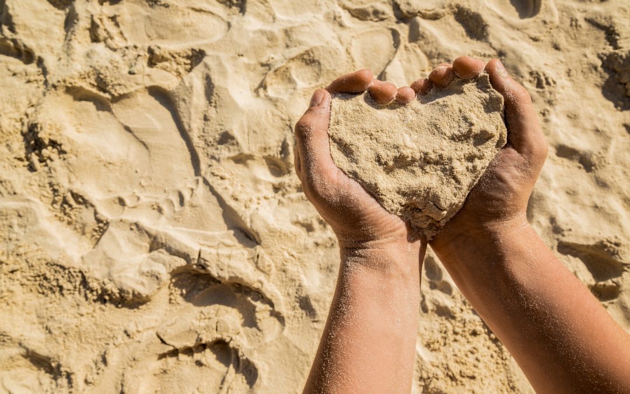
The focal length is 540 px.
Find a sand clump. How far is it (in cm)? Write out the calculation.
Location: (420, 148)
Endpoints: (335, 160), (506, 134)
Span in pixels = sqrt((506 - 335)^2 + (160 - 134)^2) = 173 px
Real span: about 13.0 cm
Depth = focal length * real span / span in pixels = 540 * 13.0 / 173 = 40.6 cm
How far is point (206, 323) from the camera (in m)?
0.459
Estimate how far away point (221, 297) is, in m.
0.473
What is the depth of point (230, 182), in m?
0.502
